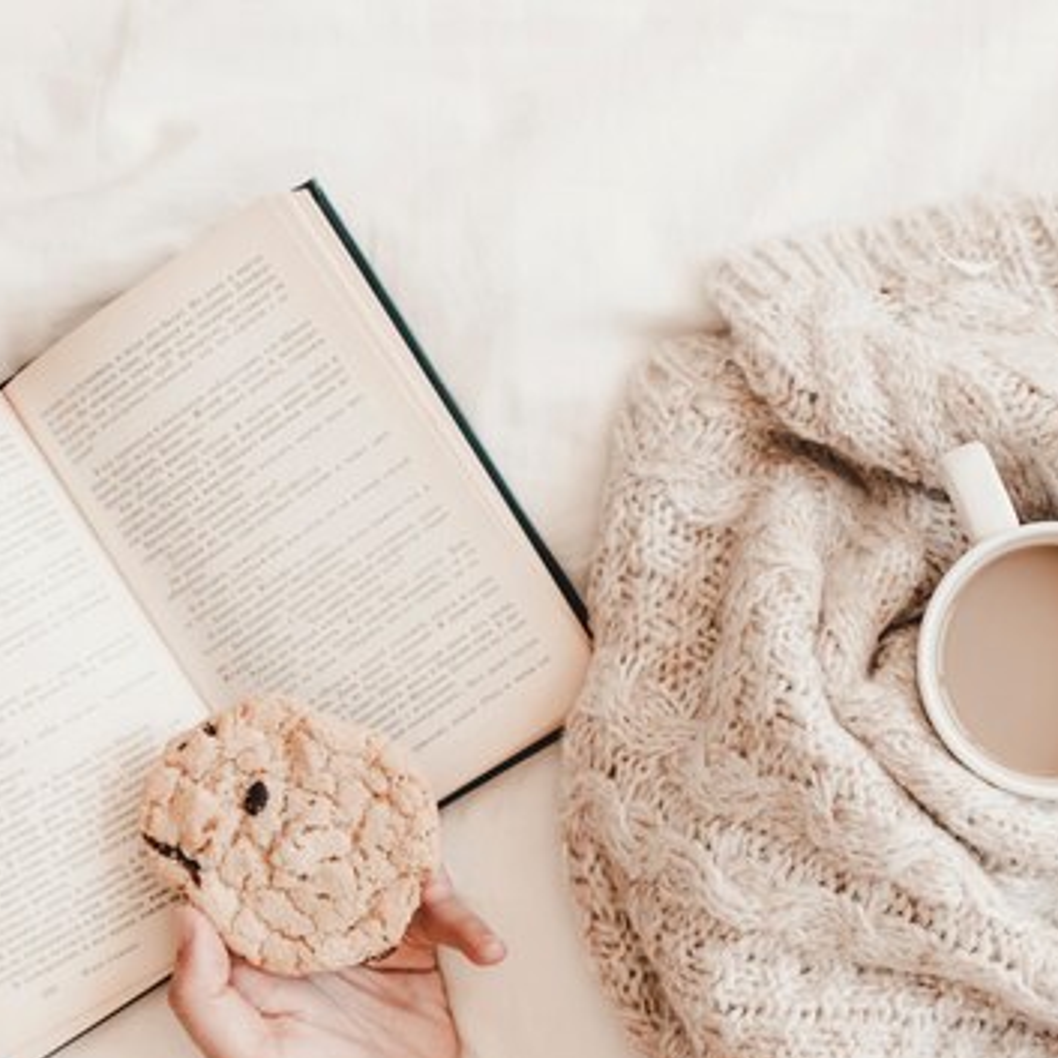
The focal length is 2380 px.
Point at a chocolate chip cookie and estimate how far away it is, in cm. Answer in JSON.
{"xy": [292, 834], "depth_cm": 75.6}
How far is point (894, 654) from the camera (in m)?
0.753
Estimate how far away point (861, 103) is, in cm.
81.6
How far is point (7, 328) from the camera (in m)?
0.815
